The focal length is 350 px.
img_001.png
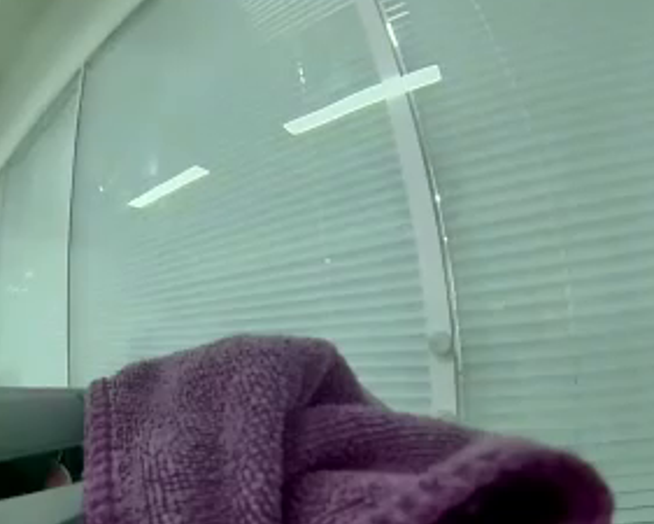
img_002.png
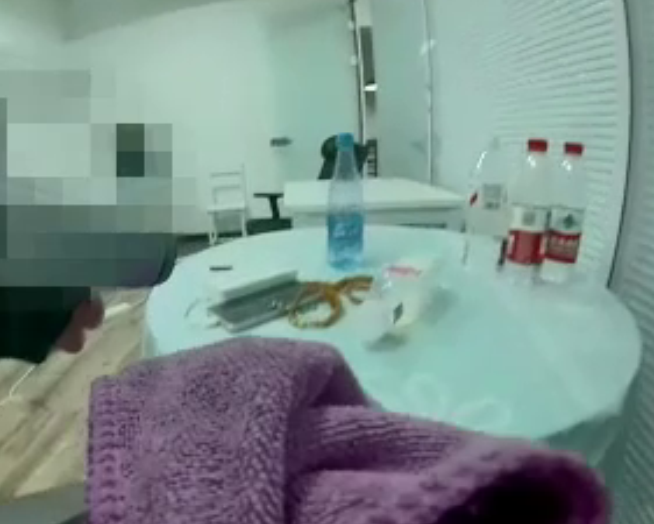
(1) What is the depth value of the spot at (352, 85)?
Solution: 136.1 in
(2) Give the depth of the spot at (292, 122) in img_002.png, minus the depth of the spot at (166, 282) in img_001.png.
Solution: 108.5 in
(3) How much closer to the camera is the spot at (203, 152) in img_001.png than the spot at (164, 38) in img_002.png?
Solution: 91.5 in
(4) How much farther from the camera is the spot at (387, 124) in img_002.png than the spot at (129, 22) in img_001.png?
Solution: 53.0 in
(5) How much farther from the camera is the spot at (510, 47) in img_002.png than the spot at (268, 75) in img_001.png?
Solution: 9.1 in
